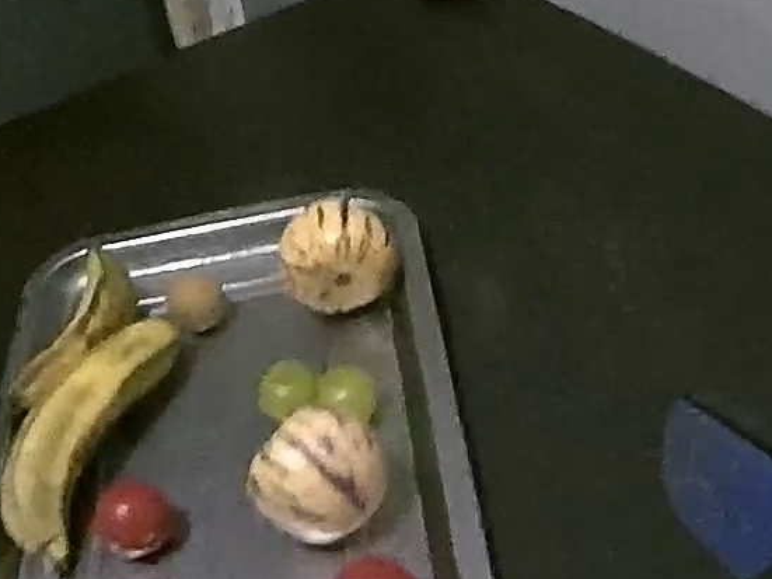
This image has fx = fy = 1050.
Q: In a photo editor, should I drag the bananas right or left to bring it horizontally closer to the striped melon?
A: Right.
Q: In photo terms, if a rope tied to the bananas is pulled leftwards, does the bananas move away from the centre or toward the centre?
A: Away from the centre.
